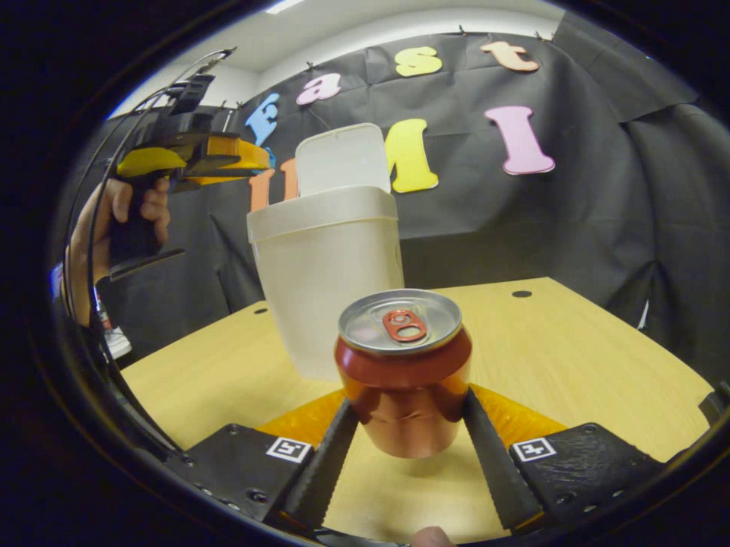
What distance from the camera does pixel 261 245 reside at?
303mm

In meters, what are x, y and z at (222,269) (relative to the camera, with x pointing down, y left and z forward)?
(-0.031, 0.761, 1.127)

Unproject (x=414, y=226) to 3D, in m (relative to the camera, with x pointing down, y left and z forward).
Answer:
(-0.168, -0.147, 0.727)

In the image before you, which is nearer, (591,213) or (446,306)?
(446,306)

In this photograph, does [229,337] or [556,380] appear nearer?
[556,380]

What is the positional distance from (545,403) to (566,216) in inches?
24.81

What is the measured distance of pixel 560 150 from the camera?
460mm

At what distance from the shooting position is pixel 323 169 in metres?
0.460

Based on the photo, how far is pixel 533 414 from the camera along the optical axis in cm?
7.6

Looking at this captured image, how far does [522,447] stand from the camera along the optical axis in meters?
0.050

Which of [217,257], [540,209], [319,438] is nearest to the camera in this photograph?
[319,438]

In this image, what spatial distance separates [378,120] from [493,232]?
610 mm

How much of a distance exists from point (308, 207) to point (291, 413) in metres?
0.243

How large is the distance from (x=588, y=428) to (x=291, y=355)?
1.217 feet

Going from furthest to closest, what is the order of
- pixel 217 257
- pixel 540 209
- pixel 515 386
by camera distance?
pixel 217 257, pixel 540 209, pixel 515 386

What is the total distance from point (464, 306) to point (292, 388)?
42.2 centimetres

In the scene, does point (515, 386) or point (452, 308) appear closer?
point (452, 308)

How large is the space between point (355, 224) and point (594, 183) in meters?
0.736

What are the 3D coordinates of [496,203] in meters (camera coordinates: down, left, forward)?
(-0.237, -0.373, 0.606)

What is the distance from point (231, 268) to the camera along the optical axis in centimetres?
110.6

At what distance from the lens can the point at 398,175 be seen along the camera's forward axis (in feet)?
2.362

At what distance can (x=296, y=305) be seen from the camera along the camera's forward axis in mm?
316

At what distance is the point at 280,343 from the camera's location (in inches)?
20.32
